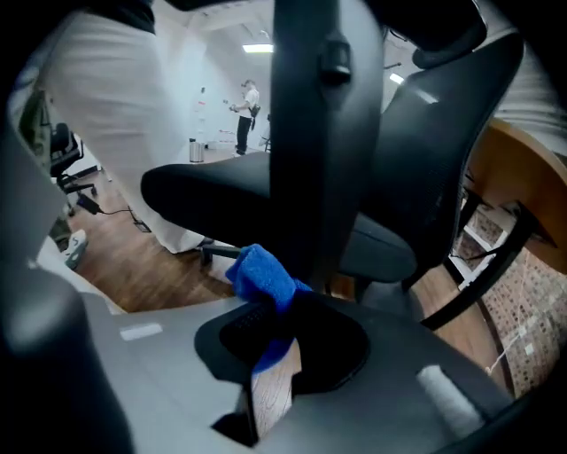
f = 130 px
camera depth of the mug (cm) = No mug in view.
